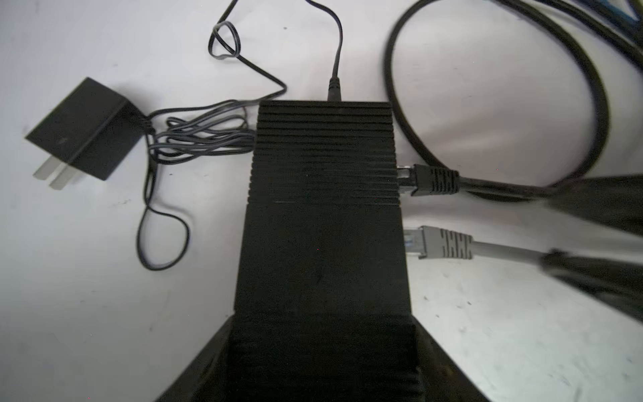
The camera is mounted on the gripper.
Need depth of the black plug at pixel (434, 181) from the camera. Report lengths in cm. 11.2
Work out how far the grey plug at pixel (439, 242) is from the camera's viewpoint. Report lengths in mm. 103
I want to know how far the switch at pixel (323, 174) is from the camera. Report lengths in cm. 10.0
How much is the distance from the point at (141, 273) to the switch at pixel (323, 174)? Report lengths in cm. 12.4
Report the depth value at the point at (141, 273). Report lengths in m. 0.134
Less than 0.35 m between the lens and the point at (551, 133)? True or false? True
